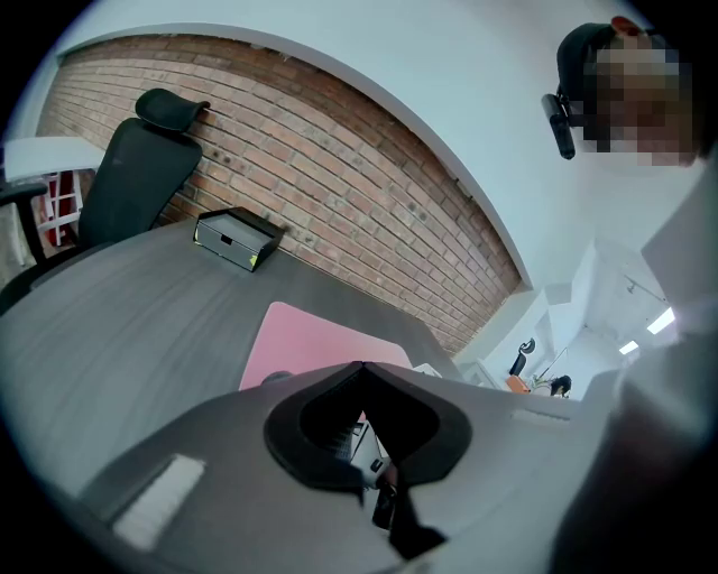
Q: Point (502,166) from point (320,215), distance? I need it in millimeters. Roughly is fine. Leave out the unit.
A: 794
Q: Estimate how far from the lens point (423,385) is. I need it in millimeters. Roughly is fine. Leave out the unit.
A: 72
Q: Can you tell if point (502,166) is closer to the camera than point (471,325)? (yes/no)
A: Yes
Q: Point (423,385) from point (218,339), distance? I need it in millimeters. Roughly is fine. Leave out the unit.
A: 301
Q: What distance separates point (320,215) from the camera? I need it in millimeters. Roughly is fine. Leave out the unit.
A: 621
